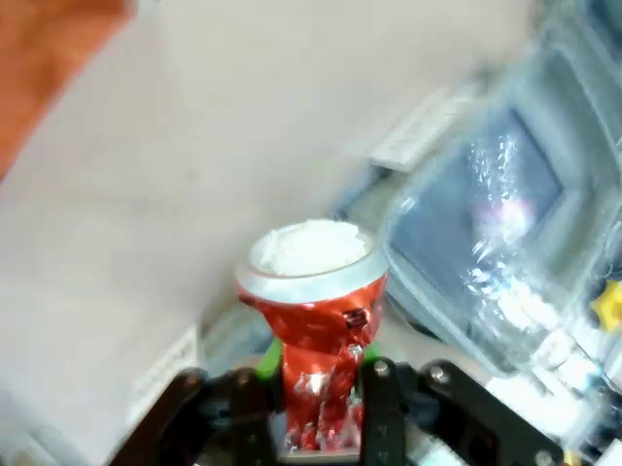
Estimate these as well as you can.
camera to the point at (478, 74) distance pls
Answer in a sentence. -> The point at (478, 74) sits about 13.5 inches away.
How far is the point at (408, 127) from where the picture was taken? Tell me briefly. -> Maybe 12.4 inches.
Say the depth of the point at (539, 352). Tell me briefly. -> Depth: 10.4 inches.
Give me the direct distance from the point at (48, 107) to the point at (471, 286). Tell me briefly. -> Best guess: 20.3 inches.
What's the camera's distance to the point at (471, 286)? Tell me briefly. -> Approximately 13.7 inches.
How much distance separates the camera from the point at (48, 107)? Answer in a sentence. -> The depth is 11.9 inches.
